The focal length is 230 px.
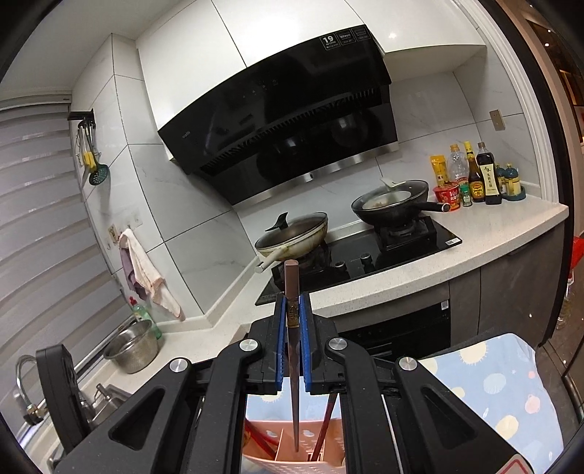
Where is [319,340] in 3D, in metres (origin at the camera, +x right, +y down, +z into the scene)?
(0.010, 0.038, 0.083)

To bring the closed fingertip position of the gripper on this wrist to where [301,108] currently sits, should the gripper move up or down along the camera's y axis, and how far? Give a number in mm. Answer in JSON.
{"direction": "up", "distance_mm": 514}

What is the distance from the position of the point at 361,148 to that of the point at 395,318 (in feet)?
2.363

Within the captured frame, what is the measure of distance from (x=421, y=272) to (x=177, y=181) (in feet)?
3.113

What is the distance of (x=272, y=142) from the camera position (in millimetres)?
872

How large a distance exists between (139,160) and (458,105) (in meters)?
1.498

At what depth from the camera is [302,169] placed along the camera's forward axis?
3.285ft

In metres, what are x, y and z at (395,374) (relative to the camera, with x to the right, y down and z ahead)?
(0.035, 0.044, 0.062)

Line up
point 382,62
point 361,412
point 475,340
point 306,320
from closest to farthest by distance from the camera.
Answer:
point 361,412
point 306,320
point 475,340
point 382,62

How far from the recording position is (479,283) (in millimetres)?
514

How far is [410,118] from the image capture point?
0.878 meters

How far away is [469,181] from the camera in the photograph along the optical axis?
2.497 feet

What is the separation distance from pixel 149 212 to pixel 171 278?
0.253 meters

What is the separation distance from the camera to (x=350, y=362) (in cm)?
6.7

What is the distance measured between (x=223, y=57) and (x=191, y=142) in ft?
1.197

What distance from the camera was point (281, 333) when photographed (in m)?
0.088

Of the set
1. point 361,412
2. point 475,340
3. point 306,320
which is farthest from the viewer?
point 475,340

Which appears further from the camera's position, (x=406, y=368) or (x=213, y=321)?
(x=213, y=321)

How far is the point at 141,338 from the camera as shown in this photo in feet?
2.057

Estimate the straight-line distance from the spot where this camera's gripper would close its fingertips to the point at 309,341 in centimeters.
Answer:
4.7

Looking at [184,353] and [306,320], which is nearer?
[306,320]

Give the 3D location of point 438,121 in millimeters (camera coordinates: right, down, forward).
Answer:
(733, -623, 843)

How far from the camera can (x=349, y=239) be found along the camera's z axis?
104.5cm

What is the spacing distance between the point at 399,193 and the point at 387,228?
0.528 feet

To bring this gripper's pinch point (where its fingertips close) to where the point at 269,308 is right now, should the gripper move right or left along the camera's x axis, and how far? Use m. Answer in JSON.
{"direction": "left", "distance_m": 0.084}

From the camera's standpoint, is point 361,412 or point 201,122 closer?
point 361,412

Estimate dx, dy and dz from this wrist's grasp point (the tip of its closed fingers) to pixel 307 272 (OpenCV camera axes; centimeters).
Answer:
(5.4, 6.9, 75.2)
